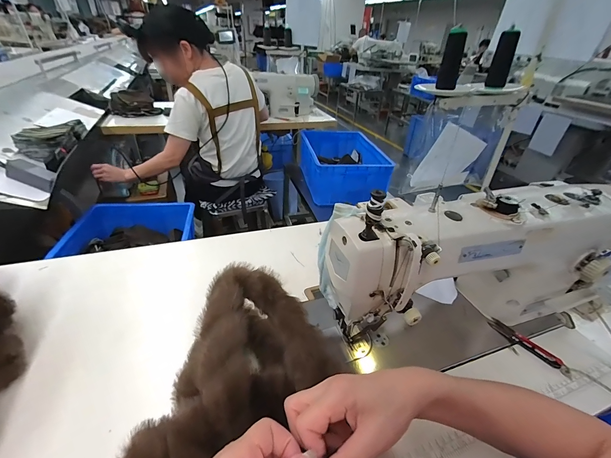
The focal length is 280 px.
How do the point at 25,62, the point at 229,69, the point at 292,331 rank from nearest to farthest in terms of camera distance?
the point at 292,331
the point at 229,69
the point at 25,62

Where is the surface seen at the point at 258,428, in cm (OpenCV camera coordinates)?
(-3.8, 16.0, 22.6)

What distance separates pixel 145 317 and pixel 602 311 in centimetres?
84.2

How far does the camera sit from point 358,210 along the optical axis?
0.357 meters

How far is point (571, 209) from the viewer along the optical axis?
409 millimetres

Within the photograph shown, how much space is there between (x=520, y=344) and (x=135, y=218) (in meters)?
1.220

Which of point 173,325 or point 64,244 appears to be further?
point 64,244

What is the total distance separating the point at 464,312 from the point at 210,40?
125.1 cm

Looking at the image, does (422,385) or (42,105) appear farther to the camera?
(42,105)

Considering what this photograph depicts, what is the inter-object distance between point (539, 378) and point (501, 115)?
2.033ft

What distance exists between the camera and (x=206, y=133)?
109.8 cm

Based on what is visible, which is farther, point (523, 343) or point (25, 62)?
point (25, 62)

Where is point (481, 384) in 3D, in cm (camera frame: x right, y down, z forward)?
(18.6, 16.4, 29.7)

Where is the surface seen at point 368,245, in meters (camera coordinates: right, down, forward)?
(0.068, 0.017, 0.303)

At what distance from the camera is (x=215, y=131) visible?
1088mm

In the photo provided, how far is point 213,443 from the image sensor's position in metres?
0.249

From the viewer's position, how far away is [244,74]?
3.776 feet

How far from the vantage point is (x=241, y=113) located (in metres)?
1.152

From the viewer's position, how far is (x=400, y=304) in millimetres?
307

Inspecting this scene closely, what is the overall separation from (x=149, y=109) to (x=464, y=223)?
62.84 inches

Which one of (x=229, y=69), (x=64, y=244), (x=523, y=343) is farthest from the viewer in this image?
(x=229, y=69)

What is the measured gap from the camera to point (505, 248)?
36.6 cm

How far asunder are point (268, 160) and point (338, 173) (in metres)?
0.539
